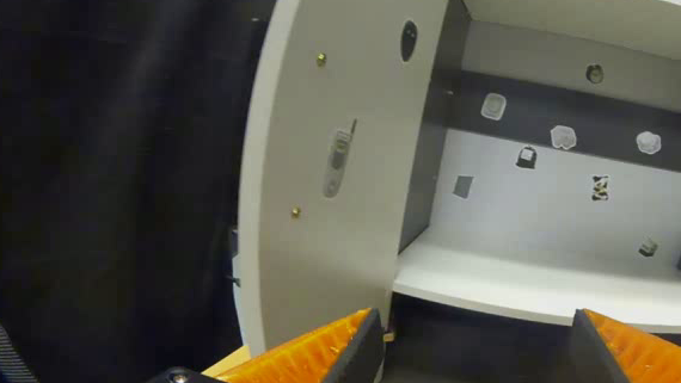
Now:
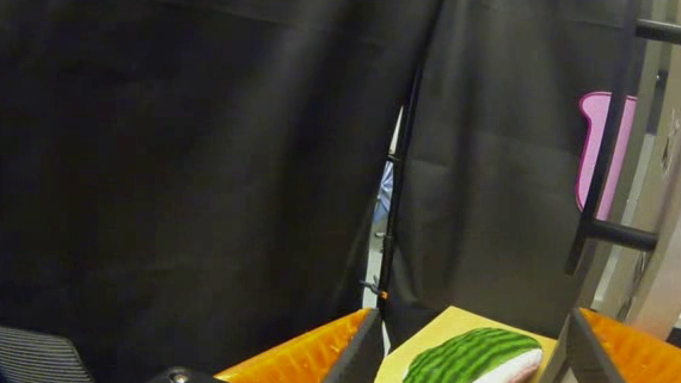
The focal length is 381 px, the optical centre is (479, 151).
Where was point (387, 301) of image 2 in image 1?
hidden
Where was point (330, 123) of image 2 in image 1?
[177, 130]
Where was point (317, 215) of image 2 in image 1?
[172, 213]
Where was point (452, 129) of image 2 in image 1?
hidden
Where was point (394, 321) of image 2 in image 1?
hidden
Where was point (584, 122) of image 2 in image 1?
hidden
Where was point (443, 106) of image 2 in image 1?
hidden
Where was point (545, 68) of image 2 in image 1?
hidden
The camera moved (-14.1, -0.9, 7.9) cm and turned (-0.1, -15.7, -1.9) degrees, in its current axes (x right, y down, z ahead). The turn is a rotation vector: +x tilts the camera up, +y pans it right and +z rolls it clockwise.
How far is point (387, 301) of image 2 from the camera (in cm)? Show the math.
In image 1: hidden, so can't triangulate
Estimated depth ~ 81.0 cm
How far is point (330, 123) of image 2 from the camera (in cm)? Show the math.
In image 1: (177, 130)
Lens distortion: too large to triangulate
Estimated depth ~ 58.9 cm
